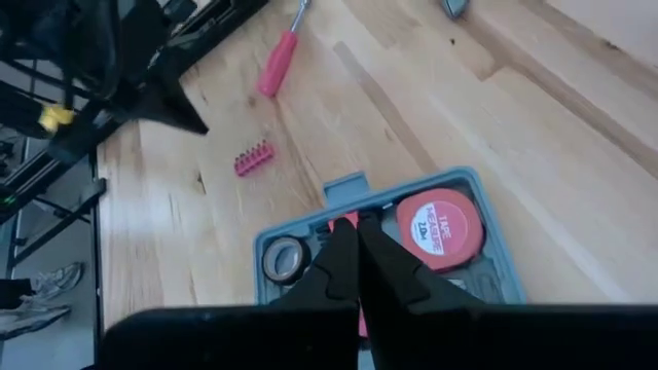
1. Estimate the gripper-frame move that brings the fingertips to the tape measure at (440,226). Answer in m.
Shift 0.071 meters right, 0.056 meters down and 0.119 meters forward.
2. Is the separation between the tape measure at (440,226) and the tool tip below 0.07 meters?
No
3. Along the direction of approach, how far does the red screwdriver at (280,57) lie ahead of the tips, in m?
0.336 meters ahead.
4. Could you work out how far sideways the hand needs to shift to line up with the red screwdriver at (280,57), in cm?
Something like 6.9 centimeters left.
